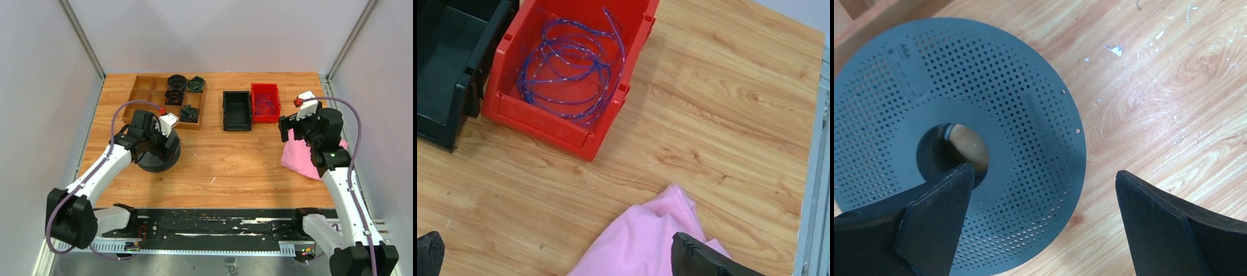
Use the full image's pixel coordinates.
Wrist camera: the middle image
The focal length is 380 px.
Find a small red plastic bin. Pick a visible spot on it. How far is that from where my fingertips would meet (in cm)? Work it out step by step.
Where the fingertips would meet: pixel (557, 242), depth ≈ 14.9 cm
Small red plastic bin: pixel (555, 129), depth ≈ 37.0 cm
Ahead = object depth - fingertip depth = 37.0 - 14.9 = 22.1 cm
Right of the fingertips ≈ -1.1 cm
Down from the fingertips ≈ -8.1 cm
Straight-line distance = sqrt(ahead^2 + right^2 + down^2) = sqrt(22.1^2 + (-1.1)^2 + (-8.1)^2) = 23.6 cm
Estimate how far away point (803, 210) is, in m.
0.46
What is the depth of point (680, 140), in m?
0.43
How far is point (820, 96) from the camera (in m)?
0.51
